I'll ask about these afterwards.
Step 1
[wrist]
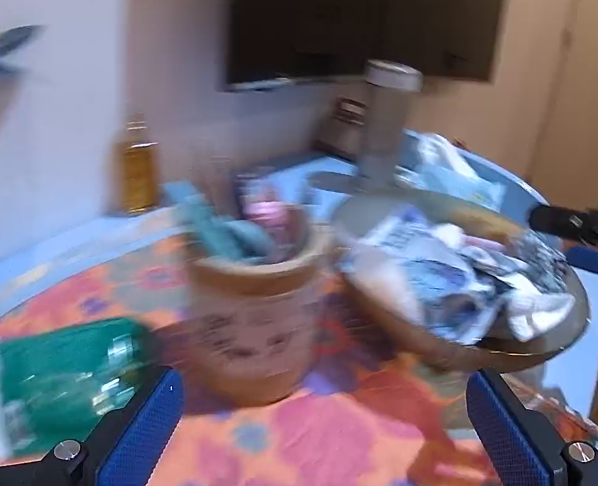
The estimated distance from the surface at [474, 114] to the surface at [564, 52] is 1.44 m.
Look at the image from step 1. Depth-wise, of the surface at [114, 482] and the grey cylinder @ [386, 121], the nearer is the surface at [114, 482].
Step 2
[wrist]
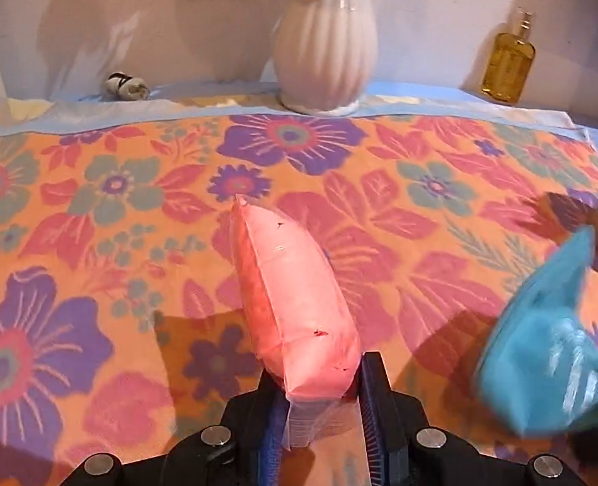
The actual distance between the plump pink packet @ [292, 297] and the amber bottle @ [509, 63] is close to 0.48 m.
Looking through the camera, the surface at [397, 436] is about 0.08 m away.
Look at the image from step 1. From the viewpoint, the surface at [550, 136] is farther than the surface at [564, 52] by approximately 0.32 m.
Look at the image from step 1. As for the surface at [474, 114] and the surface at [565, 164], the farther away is the surface at [565, 164].
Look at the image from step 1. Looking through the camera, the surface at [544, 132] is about 2.24 m away.
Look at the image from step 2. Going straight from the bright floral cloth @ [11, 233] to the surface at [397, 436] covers 0.24 m.
